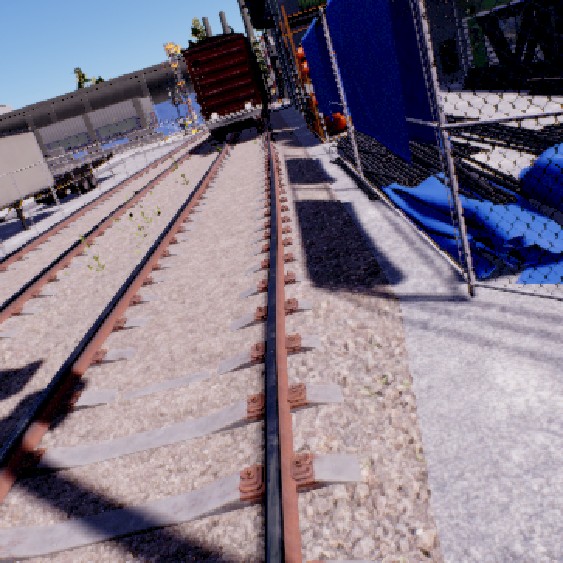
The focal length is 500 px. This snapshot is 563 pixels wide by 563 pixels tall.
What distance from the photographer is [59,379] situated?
465cm

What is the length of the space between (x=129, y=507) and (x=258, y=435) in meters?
0.92

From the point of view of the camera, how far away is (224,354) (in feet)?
15.3

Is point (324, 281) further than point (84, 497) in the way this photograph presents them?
Yes

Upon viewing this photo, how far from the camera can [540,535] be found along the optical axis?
2.40m

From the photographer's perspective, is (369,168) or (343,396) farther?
(369,168)

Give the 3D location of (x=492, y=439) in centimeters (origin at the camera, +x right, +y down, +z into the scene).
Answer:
(123, 91, 299)

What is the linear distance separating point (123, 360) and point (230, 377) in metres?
1.47

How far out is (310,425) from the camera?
3.42 metres

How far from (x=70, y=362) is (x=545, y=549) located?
13.6ft

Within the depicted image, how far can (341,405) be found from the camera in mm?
3539

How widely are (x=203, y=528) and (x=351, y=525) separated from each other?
859mm

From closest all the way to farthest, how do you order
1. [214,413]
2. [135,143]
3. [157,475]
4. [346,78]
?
[157,475]
[214,413]
[346,78]
[135,143]

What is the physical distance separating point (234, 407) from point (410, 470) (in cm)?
138

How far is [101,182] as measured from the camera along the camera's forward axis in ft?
107

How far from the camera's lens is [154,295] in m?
6.58

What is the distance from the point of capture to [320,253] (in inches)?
249

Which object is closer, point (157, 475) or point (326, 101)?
point (157, 475)

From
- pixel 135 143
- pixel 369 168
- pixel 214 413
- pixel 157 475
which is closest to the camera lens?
pixel 157 475

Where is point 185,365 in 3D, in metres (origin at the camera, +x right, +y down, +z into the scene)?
(-0.90, 0.76, 4.68)

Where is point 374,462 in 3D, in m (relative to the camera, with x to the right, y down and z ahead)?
(0.55, 1.06, 3.03)

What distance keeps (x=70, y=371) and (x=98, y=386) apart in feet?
1.21

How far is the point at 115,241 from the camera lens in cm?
1099
